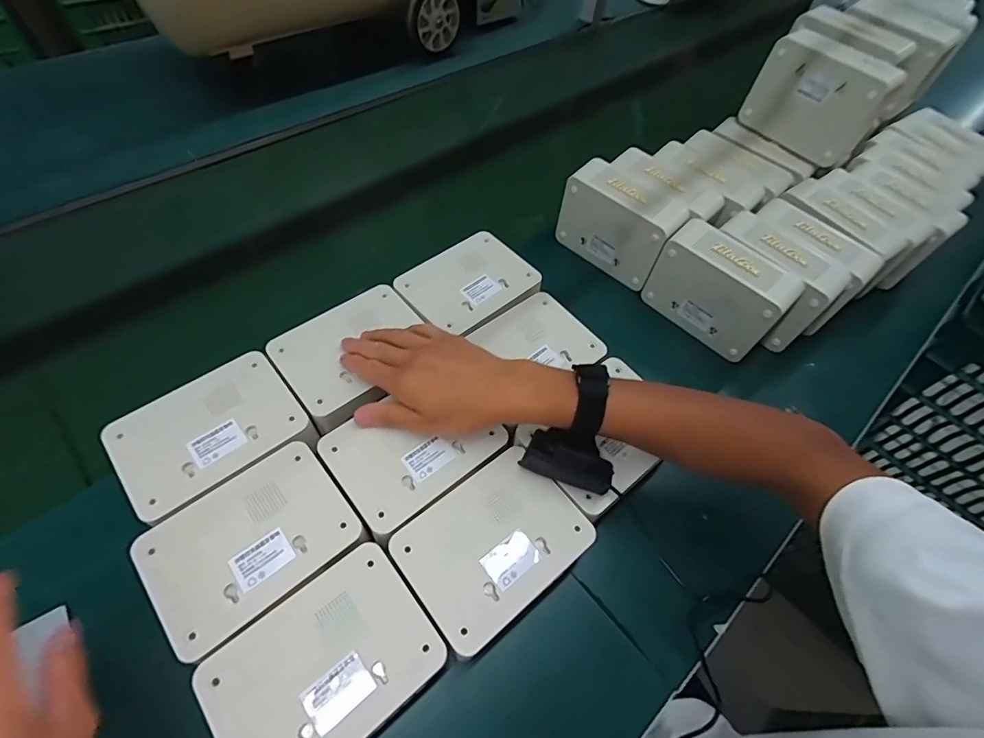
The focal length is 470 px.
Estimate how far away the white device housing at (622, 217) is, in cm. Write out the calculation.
Edges: (565, 184), (662, 247)
True size ≈ 14.4 cm
Size in the image = sqrt((662 - 565)^2 + (247 - 184)^2) = 116 px
Distance = focal length * true size / size in the image = 470 * 14.4 / 116 = 58.3 cm
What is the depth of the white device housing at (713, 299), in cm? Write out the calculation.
Edges: (666, 243), (780, 319)
True size ≈ 15.8 cm
Size in the image = sqrt((780 - 666)^2 + (319 - 243)^2) = 137 px
Distance = focal length * true size / size in the image = 470 * 15.8 / 137 = 54.2 cm
